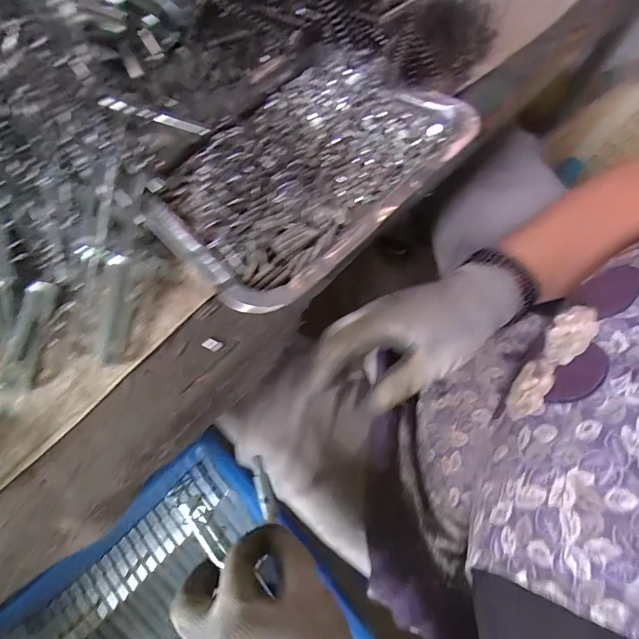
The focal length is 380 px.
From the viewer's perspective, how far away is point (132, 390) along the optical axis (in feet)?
0.825

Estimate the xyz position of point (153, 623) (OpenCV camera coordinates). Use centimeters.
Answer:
(-18.2, 33.4, 41.4)

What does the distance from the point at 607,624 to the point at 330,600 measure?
15.7 cm

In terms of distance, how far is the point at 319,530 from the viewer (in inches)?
14.75

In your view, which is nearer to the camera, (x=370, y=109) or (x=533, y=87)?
(x=370, y=109)

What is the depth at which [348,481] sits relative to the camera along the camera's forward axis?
34.7 cm

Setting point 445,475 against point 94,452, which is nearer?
point 94,452

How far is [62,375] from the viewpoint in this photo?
25.3 centimetres

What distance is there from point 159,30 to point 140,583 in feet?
1.848

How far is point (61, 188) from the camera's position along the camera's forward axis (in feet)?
0.897

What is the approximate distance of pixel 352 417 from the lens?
356 millimetres

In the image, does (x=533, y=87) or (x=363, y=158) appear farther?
(x=533, y=87)

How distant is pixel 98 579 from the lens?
16.29 inches

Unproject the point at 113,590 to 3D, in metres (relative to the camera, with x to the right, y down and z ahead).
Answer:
(-0.224, 0.294, 0.409)

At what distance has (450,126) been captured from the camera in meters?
0.315

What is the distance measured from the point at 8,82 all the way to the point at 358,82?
26.4 centimetres

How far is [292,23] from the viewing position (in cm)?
32.2

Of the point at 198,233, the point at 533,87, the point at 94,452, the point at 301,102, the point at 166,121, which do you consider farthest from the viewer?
the point at 533,87

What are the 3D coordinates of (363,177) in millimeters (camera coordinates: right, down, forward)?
(37, -117, 312)

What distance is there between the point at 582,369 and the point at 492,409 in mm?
102

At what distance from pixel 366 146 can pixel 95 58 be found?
0.759ft

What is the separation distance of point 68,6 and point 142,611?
0.571m

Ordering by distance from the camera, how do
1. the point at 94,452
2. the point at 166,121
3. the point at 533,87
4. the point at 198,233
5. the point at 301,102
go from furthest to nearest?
the point at 533,87
the point at 301,102
the point at 166,121
the point at 198,233
the point at 94,452
